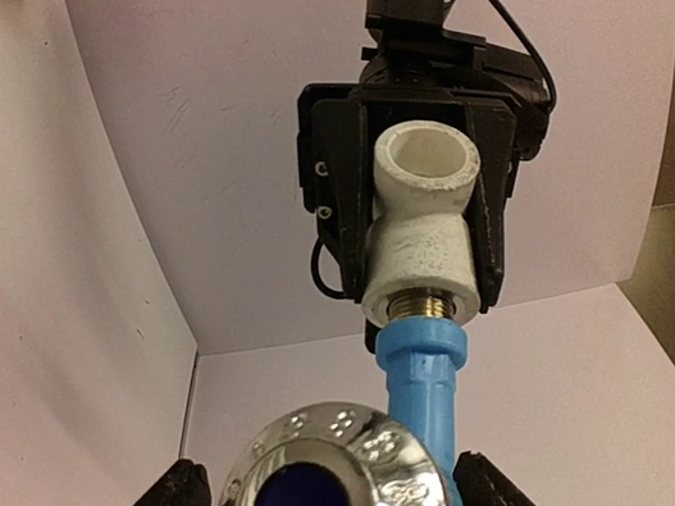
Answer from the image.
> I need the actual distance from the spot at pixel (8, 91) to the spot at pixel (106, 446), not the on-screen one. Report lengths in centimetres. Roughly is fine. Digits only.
41
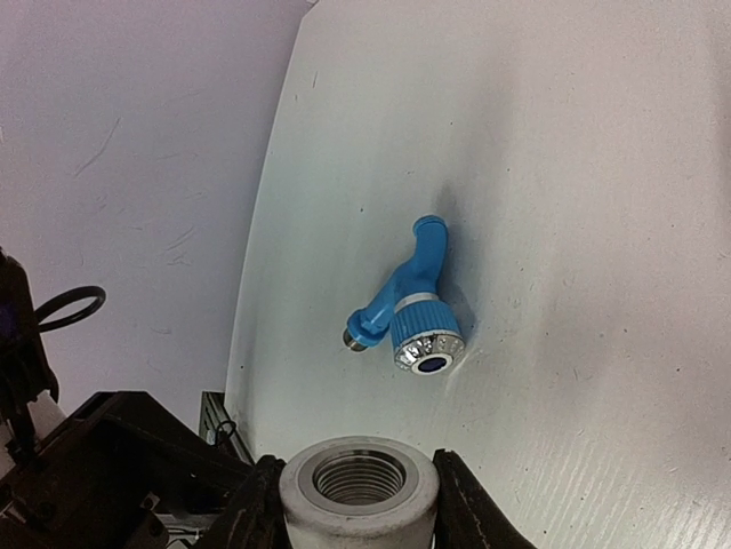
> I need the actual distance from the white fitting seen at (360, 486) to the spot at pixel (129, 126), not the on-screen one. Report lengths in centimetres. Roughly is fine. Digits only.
63
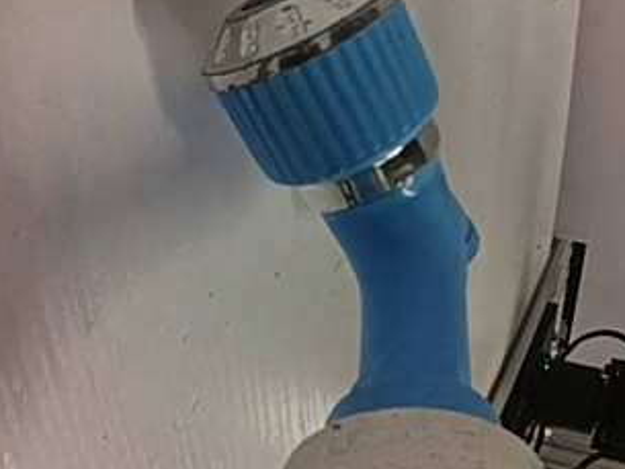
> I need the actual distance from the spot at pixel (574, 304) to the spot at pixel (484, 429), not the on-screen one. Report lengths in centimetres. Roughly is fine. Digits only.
69
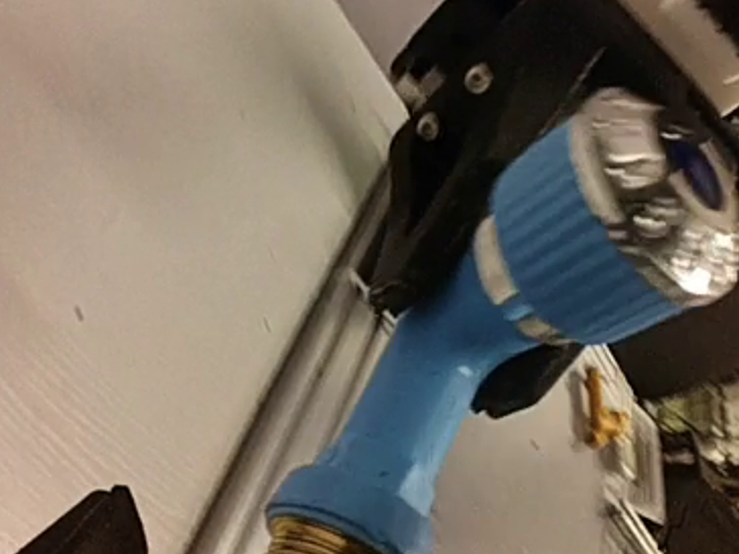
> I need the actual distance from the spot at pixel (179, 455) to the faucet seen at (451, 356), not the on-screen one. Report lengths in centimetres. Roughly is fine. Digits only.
29
